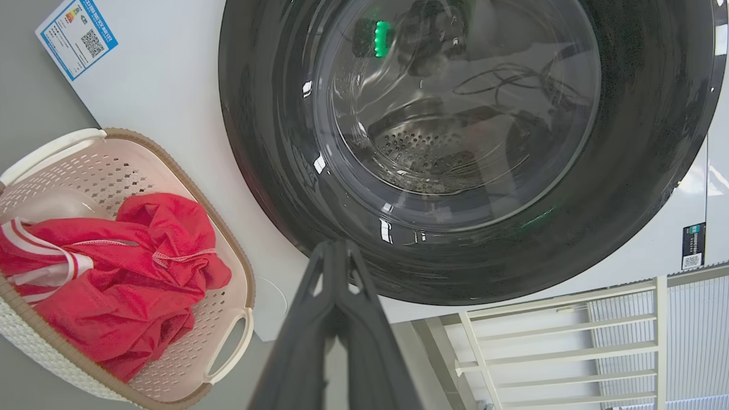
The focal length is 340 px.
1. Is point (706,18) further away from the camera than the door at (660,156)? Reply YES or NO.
NO
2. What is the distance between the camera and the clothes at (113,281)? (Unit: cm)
31.1
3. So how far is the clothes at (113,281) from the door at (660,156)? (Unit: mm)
517
